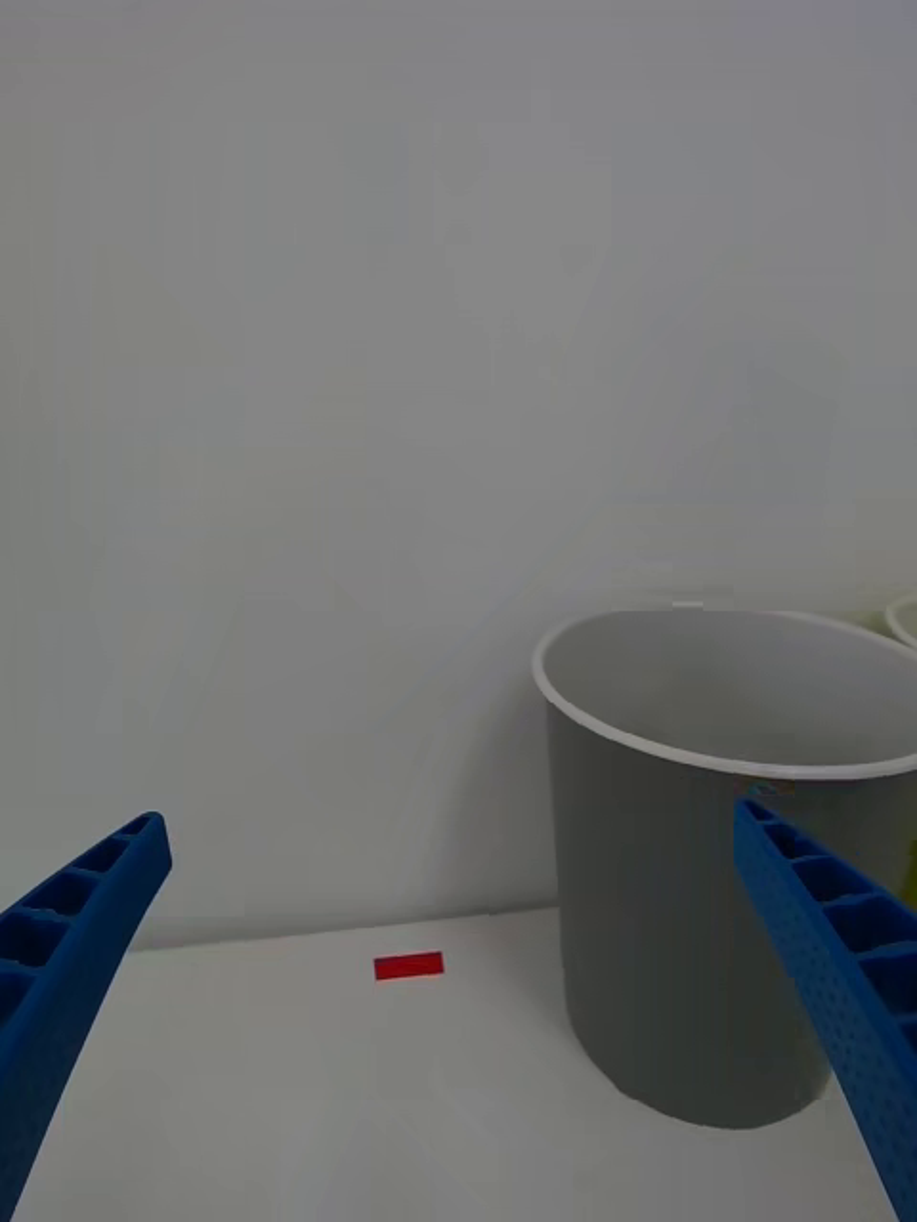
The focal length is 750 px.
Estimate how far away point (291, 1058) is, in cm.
43.4
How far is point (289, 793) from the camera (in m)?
0.505
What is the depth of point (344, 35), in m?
0.379
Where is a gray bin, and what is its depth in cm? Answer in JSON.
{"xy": [705, 919], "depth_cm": 34.0}
